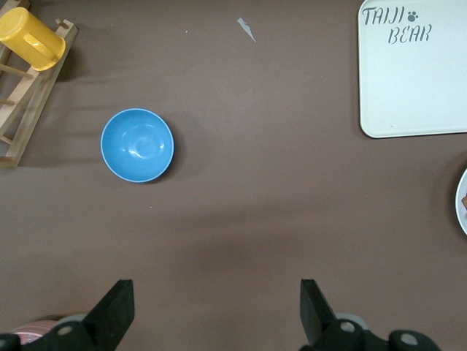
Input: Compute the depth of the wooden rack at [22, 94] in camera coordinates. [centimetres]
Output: 50.3 centimetres
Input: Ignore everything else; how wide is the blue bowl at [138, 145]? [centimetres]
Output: 13.3 centimetres
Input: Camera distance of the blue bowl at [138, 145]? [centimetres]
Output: 55.0 centimetres
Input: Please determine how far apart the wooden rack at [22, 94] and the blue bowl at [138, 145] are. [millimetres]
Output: 215 millimetres
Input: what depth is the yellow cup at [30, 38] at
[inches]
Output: 17.7 inches
